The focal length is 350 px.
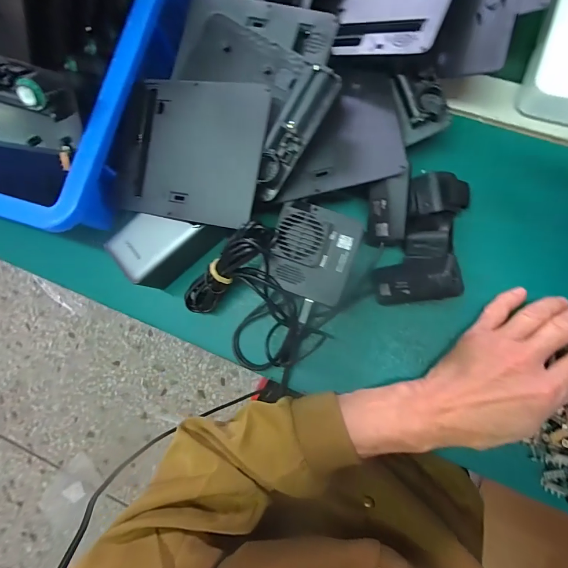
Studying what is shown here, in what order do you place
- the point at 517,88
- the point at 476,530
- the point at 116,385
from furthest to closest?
1. the point at 116,385
2. the point at 476,530
3. the point at 517,88

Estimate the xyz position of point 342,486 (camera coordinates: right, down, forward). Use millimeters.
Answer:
(60, 207, 356)

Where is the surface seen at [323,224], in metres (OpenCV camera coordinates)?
(0.031, -0.047, 0.277)

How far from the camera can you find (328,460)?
277 millimetres

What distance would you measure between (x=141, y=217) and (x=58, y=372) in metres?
1.144

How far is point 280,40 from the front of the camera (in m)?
0.282

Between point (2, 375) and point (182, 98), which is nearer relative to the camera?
point (182, 98)

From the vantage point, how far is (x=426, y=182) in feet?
1.004

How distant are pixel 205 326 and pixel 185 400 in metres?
0.864

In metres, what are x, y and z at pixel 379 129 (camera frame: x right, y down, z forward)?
(0.078, -0.126, 0.284)

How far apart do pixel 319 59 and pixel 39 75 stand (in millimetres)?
208

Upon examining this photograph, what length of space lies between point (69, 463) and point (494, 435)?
133.5 cm

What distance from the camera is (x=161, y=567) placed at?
22.4 cm

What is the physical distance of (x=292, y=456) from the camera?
27.7 cm

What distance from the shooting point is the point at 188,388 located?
1.107 m

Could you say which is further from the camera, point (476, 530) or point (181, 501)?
point (476, 530)

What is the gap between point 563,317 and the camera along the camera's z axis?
0.882 ft

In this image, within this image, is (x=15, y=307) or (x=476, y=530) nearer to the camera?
(x=476, y=530)

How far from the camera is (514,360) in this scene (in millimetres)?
256

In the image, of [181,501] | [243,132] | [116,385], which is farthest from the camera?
[116,385]

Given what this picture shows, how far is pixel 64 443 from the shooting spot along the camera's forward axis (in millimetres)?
1148

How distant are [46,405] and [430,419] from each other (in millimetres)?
1354

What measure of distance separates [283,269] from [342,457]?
157 mm
